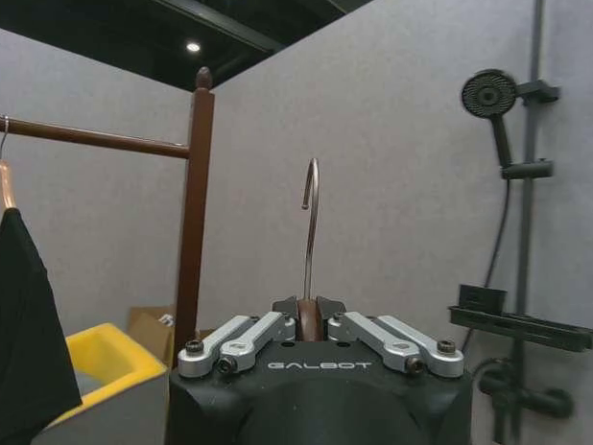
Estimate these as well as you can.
How long would a straight line from the surface at (360, 121) to the surface at (294, 62) be? Measure in m.
0.58
Looking at this photo, what's the depth of the surface at (168, 175)? Measure in m.
2.30
Depth-wise, which is further back, the surface at (360, 121) or the surface at (410, 203)?
surface at (360, 121)
